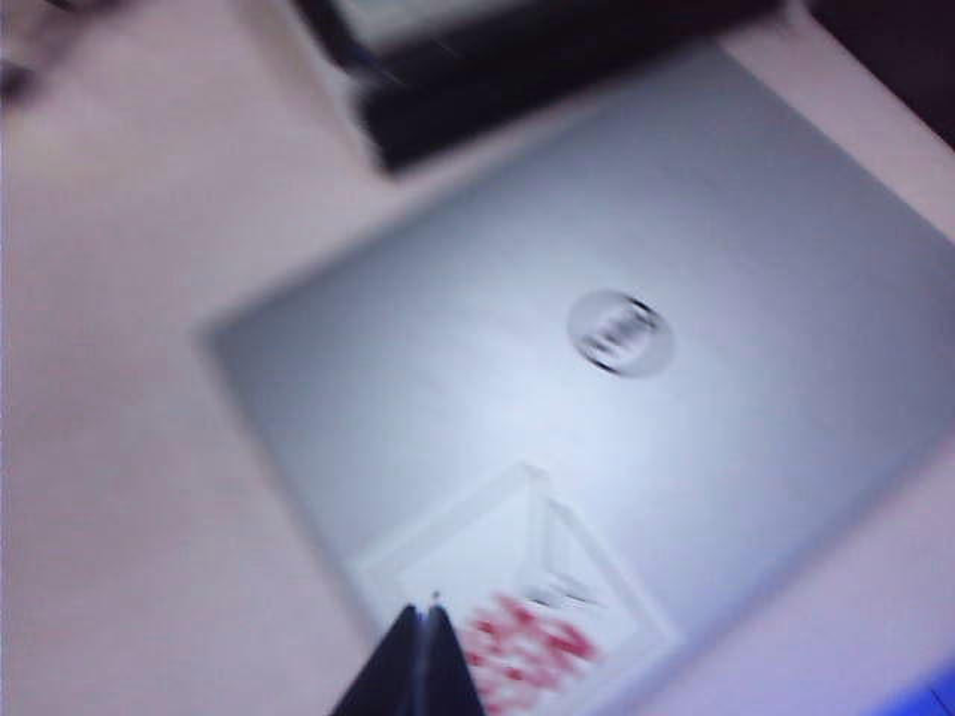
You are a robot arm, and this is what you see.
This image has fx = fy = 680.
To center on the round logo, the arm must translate right.
